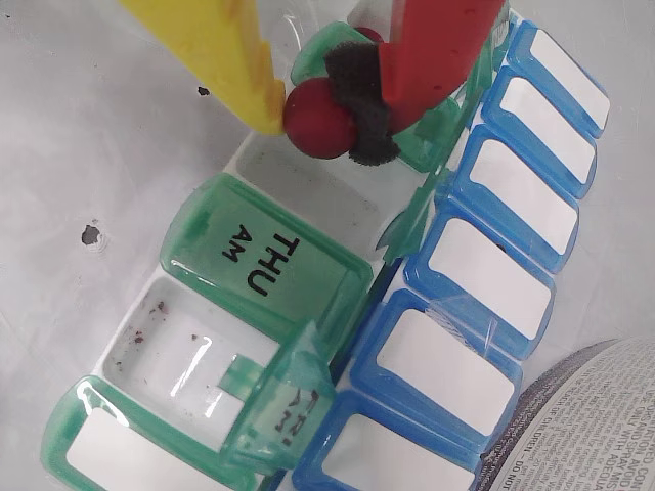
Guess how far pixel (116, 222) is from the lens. Pixel (116, 222) lies at roughly 13 centimetres from the camera.
